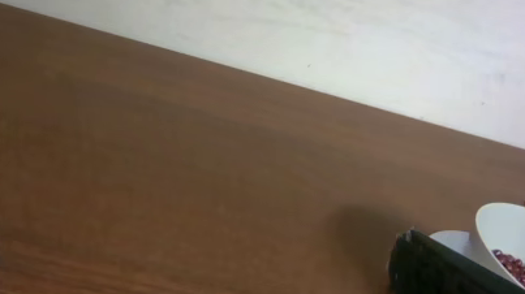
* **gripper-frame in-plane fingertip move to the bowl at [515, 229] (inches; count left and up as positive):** -10, -6
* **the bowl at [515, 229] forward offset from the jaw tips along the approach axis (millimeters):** 178
